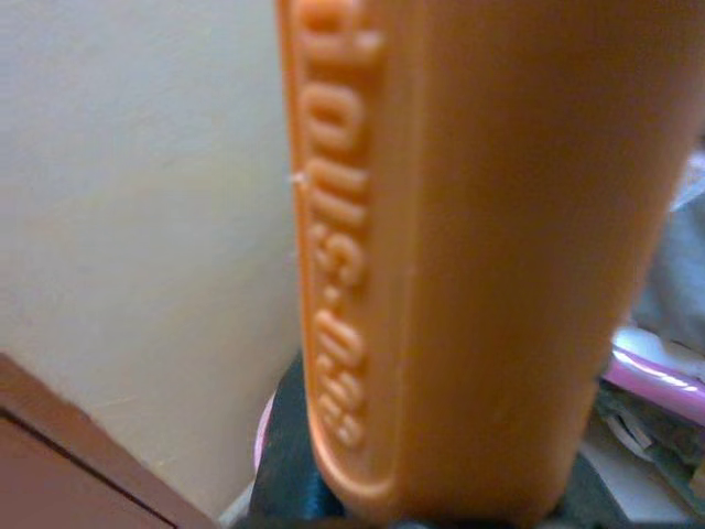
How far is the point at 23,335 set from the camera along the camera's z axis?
1.280 ft

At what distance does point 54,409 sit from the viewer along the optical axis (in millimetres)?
441

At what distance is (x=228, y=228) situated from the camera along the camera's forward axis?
0.50m

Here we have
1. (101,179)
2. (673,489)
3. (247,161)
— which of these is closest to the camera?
(101,179)

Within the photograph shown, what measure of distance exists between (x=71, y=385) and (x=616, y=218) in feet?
1.71

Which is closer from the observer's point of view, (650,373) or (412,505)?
(412,505)

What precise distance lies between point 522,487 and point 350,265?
3.9 cm

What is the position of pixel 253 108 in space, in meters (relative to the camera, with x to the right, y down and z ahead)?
(-0.106, -0.159, 0.459)

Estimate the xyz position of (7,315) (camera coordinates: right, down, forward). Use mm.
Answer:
(-295, 44, 374)

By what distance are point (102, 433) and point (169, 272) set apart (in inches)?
8.04

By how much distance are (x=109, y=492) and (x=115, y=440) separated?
9.0cm

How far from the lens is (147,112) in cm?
38.4

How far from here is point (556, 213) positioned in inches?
1.77

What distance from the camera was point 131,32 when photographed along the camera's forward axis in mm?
350

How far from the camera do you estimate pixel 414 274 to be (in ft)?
0.16

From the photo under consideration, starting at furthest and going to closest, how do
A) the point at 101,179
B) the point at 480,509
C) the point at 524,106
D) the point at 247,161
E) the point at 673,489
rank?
the point at 673,489 > the point at 247,161 > the point at 101,179 > the point at 480,509 > the point at 524,106

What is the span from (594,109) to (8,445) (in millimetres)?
559

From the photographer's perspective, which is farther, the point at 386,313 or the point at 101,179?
the point at 101,179

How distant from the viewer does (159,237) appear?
0.45m

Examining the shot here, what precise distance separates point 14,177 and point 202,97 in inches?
6.50

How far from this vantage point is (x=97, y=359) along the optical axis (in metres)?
0.45

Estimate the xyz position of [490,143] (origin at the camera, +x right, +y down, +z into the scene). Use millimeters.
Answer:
(13, -11, 42)

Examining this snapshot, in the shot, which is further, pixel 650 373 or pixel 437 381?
pixel 650 373
